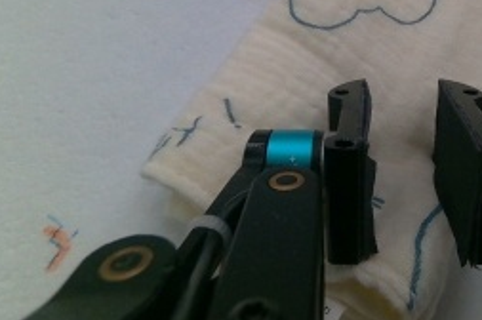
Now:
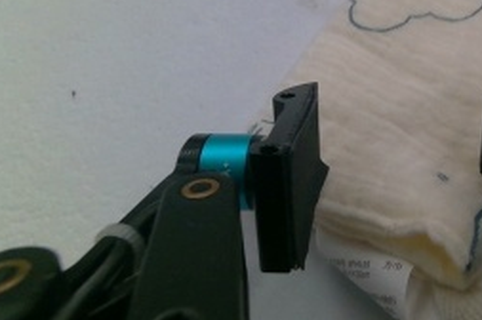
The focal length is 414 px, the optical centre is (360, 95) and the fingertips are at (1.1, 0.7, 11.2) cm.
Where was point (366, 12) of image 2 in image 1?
[309, 3]
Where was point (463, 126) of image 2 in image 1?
[415, 131]
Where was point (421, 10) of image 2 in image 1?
[370, 3]
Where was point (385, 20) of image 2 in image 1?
[330, 14]
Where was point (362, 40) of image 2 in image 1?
[305, 40]
